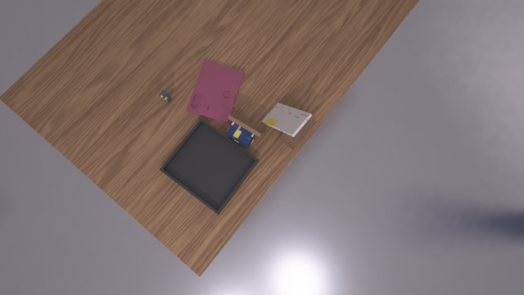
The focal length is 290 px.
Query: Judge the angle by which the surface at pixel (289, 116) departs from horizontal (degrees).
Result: 44 deg.
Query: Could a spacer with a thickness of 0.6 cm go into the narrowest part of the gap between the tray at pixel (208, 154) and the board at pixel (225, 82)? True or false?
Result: True.
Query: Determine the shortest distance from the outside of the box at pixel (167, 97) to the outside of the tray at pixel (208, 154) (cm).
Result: 11.8 cm.
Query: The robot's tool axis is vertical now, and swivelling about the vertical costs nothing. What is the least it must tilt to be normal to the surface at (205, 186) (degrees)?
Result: 0 deg.
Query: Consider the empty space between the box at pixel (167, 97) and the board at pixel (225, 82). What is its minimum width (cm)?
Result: 5.6 cm.
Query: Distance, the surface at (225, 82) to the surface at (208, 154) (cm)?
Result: 23.8 cm.
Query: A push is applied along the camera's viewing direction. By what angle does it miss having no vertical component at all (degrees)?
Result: 79 deg.
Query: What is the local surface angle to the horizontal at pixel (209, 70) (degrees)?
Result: 0 deg.
